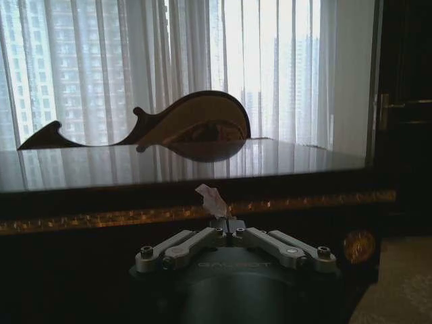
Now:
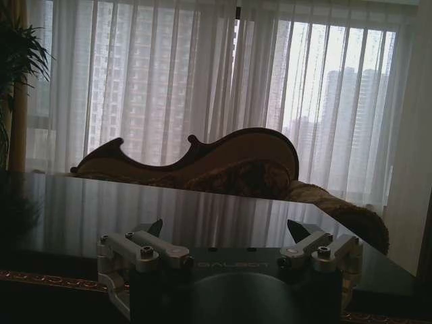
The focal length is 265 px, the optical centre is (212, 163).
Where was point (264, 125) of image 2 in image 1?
[210, 88]
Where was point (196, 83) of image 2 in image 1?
[133, 53]
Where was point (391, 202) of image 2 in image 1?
[335, 147]
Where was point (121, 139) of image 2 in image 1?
[58, 122]
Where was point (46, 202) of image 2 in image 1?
out of view
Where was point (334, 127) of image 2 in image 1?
[277, 85]
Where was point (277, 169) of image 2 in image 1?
[229, 128]
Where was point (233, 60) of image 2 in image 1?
[168, 24]
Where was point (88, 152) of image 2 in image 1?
[21, 141]
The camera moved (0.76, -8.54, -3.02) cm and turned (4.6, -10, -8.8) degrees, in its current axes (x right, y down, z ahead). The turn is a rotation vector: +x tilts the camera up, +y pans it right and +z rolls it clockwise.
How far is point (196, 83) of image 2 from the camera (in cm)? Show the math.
In image 1: (133, 53)
Lens distortion: small
With the camera's turn undone = (133, 53) rotated by (-4.6, 10, 8.8) degrees = (198, 73)
Parallax in y = 73 - 83 = -10 px
Pixels from centre = 73 - 163 = -90 px
Depth = (focal length * move down - pixels from centre * move ahead) / parallax = (265 * (-8.54) - (-90) * (-3.02)) / (-10) = (-2263.1 - 271.8) / (-10) = -2534.9 / (-10) = 253.5 cm
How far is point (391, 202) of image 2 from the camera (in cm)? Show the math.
In image 1: (335, 147)
Lens distortion: small
With the camera's turn undone = (335, 147) rotated by (-4.6, 10, 8.8) degrees = (396, 193)
Parallax in y = 193 - 202 = -9 px, too small to triangulate
Depth ~ 203.0 cm
